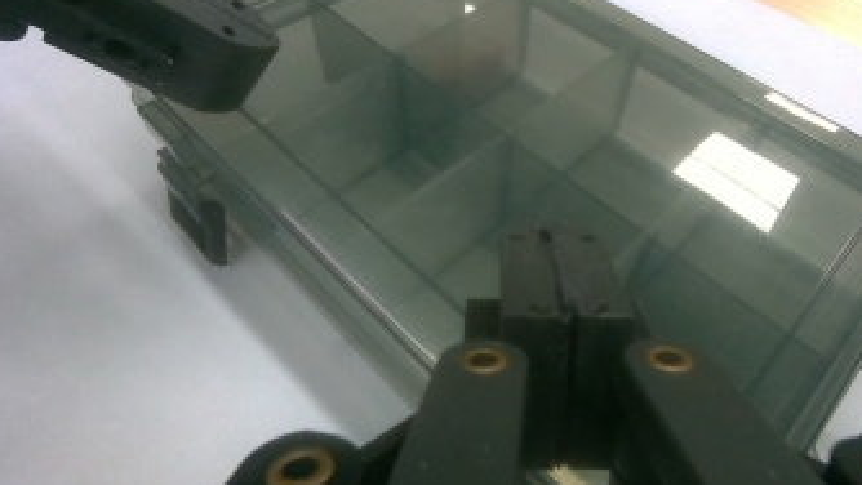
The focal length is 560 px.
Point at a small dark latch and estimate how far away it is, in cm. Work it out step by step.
Location: (197, 225)
Edge pixels: (157, 165), (226, 245)
Span in pixels = √((226 - 157)² + (245 - 165)²) = 106 px
True span ≈ 3.0 cm
Depth = focal length · true span / span in pixels = 560 · 3.0 / 106 = 15.8 cm
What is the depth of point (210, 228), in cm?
16.1
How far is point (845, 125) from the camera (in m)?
0.233
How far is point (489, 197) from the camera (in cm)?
15.8
